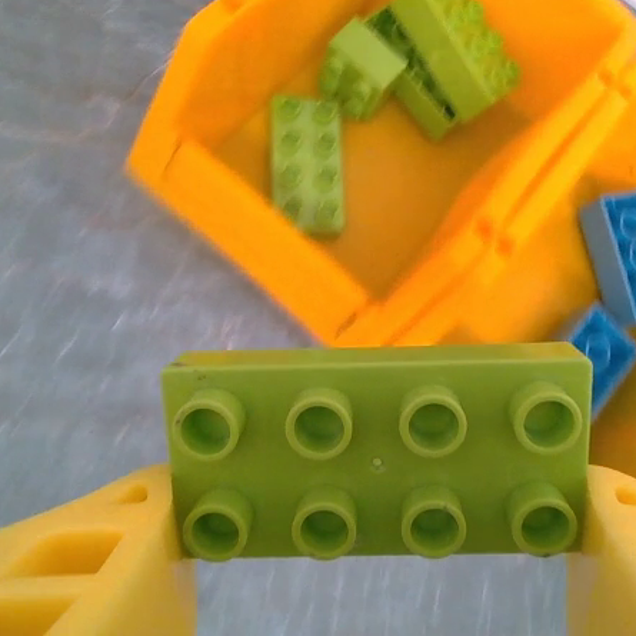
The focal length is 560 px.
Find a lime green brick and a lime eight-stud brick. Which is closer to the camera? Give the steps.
Lime green brick: pixel (460, 49), depth ~ 24.5 cm
Lime eight-stud brick: pixel (442, 450), depth ~ 7.8 cm
Depths: 7.8 < 24.5
Answer: lime eight-stud brick
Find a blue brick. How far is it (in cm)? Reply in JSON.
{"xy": [623, 232], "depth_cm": 27.3}
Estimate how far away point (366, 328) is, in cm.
21.1
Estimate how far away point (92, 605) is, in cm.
5.7
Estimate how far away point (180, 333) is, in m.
0.236
